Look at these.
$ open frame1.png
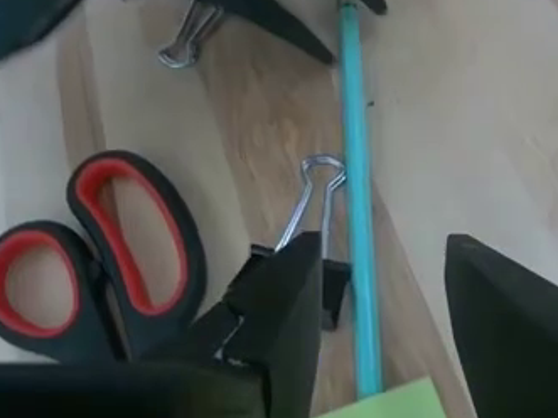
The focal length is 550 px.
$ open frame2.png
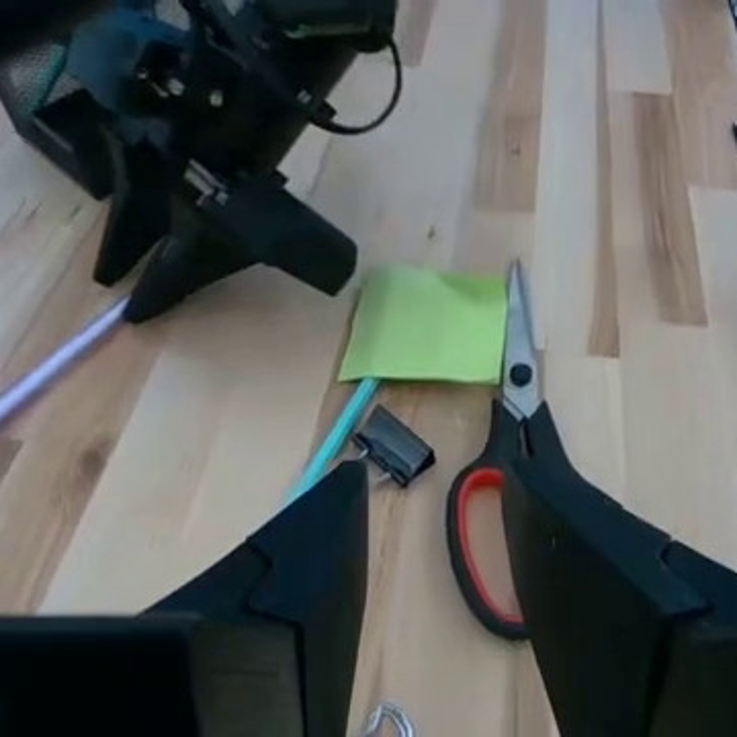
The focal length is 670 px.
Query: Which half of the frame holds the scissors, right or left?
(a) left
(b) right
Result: (b) right
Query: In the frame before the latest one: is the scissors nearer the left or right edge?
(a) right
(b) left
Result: (b) left
